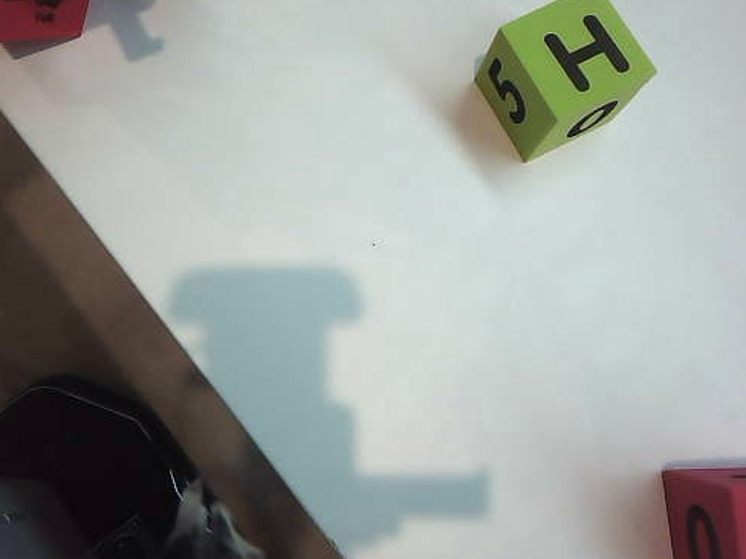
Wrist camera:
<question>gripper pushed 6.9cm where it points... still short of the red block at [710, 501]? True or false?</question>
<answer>True</answer>
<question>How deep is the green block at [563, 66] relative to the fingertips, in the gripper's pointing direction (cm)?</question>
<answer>Around 24.6cm forward.</answer>
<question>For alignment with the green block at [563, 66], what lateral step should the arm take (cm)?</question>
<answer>About 13.2cm to the right, I think.</answer>
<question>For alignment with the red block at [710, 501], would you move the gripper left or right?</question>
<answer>I'm going with right.</answer>
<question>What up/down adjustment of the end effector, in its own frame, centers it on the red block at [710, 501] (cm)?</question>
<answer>Move 14.5cm down.</answer>
